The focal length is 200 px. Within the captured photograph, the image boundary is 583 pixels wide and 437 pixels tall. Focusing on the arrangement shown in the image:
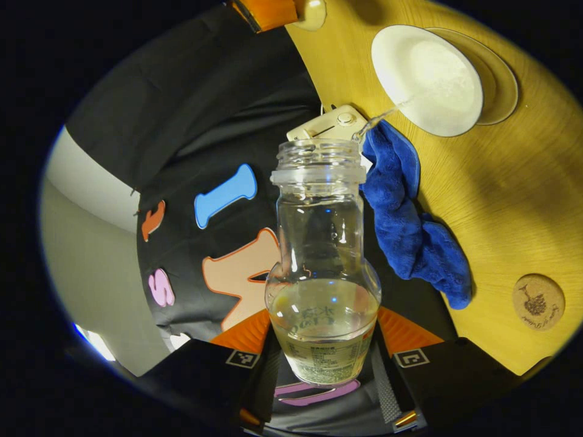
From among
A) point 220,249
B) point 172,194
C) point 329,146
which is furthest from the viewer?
point 172,194

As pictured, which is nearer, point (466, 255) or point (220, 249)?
point (466, 255)

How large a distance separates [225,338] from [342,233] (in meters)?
0.091

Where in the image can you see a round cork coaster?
[538, 300]

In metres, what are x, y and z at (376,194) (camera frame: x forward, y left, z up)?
(0.253, -0.118, 0.039)

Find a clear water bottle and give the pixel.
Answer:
(322,255)

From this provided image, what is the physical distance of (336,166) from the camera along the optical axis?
2.85 inches

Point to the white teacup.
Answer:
(427, 79)

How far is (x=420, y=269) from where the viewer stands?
0.228 metres

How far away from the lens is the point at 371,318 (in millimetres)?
77

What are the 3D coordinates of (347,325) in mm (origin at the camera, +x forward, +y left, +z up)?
(72, -23, -55)

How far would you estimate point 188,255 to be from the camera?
23.90 inches

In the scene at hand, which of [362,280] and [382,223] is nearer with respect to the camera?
[362,280]

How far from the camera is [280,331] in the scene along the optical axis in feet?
0.277

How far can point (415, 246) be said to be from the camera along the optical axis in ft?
0.755

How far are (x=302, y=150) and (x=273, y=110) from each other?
0.746m

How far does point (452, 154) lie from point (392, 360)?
0.654ft

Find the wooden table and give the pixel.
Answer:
[521, 195]

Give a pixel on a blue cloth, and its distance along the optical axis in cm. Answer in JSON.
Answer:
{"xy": [409, 225], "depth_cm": 23.3}

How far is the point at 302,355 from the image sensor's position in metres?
0.078

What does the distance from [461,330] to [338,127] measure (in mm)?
584

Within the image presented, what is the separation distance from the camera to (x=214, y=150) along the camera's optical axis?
27.80 inches
